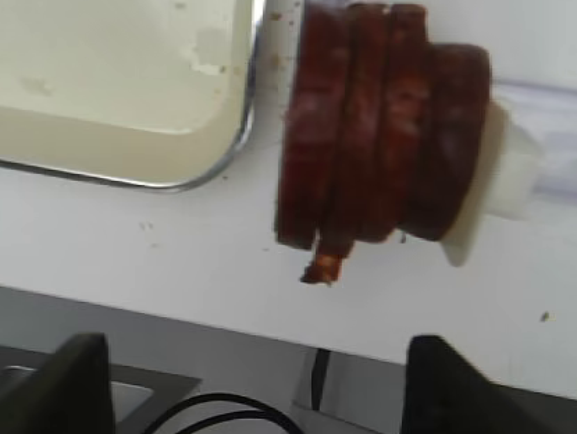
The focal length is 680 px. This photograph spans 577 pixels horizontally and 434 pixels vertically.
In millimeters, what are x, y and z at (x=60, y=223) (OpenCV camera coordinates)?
(-81, 2, 238)

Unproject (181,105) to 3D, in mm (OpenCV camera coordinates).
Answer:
(-34, -36, 214)

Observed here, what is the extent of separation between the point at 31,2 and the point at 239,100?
0.070m

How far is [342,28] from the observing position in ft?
0.489

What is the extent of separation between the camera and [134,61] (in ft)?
0.687

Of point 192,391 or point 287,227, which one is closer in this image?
point 287,227

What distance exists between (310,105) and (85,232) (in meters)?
0.125

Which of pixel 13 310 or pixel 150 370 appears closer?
pixel 150 370

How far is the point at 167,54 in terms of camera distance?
0.208 metres

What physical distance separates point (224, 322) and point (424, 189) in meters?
0.118

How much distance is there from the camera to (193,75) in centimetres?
20.9

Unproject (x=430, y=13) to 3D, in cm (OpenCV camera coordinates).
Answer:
(4.1, -5.9, 19.7)

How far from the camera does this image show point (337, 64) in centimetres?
14.4

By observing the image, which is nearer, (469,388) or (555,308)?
(469,388)

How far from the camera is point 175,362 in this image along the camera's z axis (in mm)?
488

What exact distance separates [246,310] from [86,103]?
0.300 feet

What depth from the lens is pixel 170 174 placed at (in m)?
0.202

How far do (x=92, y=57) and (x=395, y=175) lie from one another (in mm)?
111

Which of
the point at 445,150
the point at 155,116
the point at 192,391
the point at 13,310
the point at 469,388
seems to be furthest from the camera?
the point at 13,310

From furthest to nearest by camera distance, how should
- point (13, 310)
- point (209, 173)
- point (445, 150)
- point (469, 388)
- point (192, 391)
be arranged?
point (13, 310)
point (192, 391)
point (209, 173)
point (445, 150)
point (469, 388)

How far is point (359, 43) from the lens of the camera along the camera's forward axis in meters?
0.149

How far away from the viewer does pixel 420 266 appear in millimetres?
232

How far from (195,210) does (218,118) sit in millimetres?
35
